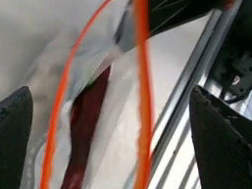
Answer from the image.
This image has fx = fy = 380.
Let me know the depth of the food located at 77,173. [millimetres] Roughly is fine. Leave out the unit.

435

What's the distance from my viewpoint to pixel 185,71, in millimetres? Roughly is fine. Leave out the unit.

544

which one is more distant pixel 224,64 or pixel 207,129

pixel 224,64

